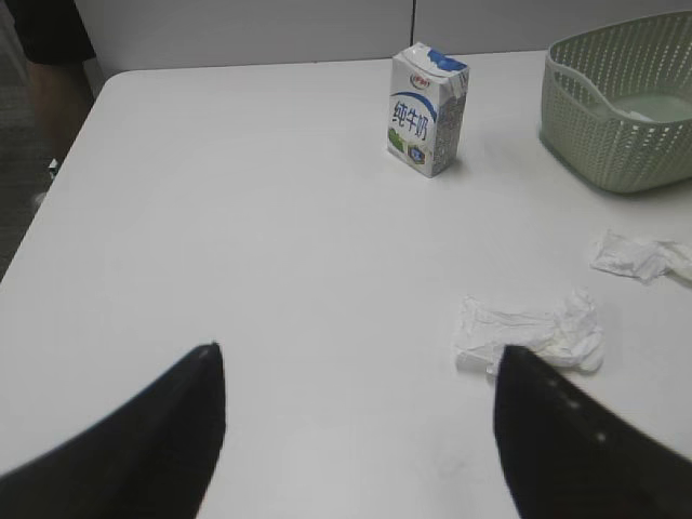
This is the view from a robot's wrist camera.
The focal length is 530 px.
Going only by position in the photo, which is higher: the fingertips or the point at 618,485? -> the fingertips
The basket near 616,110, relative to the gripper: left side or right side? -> right
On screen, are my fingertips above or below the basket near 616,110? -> below
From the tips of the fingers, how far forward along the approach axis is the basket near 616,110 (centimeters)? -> 34
